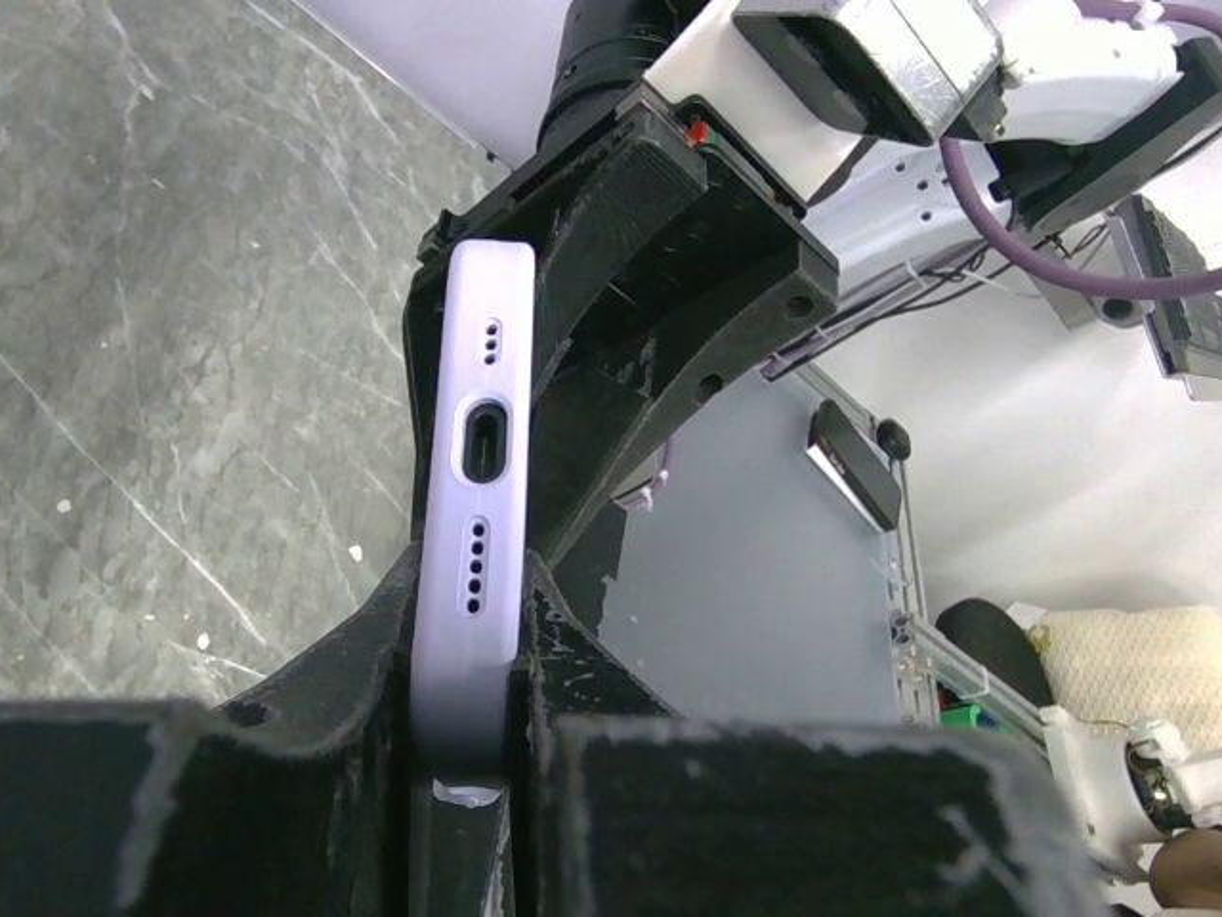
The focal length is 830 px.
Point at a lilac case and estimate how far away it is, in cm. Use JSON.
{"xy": [480, 383], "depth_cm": 11.3}
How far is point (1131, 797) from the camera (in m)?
0.85
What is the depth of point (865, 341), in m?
1.03
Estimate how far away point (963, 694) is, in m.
0.91
